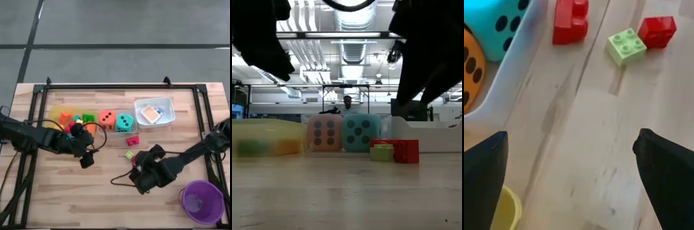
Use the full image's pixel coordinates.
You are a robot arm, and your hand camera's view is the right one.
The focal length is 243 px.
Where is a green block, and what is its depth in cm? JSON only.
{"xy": [626, 44], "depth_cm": 26.4}
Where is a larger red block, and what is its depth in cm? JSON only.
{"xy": [569, 16], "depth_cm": 27.5}
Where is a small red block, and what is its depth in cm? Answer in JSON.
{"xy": [657, 30], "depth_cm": 25.9}
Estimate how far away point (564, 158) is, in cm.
24.0
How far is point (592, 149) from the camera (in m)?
0.242
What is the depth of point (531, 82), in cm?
27.7
